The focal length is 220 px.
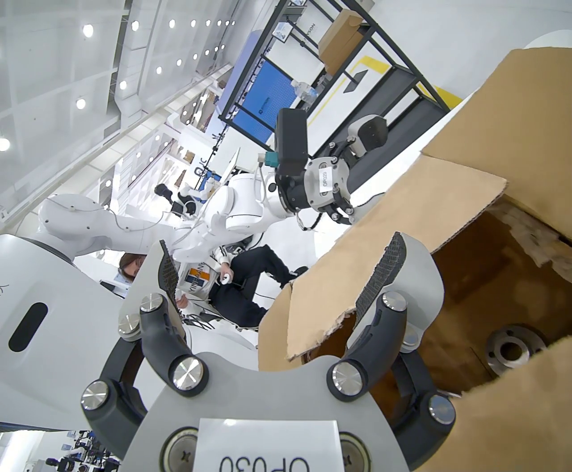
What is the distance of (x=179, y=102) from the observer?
16.654 ft

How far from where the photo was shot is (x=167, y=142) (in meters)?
5.143

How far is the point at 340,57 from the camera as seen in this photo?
3.352ft

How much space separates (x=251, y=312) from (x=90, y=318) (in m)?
0.985

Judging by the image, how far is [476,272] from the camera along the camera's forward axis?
24.5 cm

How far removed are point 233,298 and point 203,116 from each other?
5.354 m

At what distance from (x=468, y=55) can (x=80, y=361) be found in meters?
2.111

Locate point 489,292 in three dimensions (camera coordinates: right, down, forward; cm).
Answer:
(25.9, 7.3, 23.3)

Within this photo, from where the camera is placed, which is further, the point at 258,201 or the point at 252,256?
the point at 252,256

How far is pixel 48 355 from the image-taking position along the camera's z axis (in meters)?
0.288

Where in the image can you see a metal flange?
[513, 351]

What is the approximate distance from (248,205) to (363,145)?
197 millimetres

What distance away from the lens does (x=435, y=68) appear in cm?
135.1

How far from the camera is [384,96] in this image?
3.789ft

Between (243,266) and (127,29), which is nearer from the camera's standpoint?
(243,266)

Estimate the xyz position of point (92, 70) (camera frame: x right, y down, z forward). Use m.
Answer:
(-3.211, -2.876, 3.611)

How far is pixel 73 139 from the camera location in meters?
3.934

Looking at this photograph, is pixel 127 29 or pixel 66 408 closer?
pixel 66 408
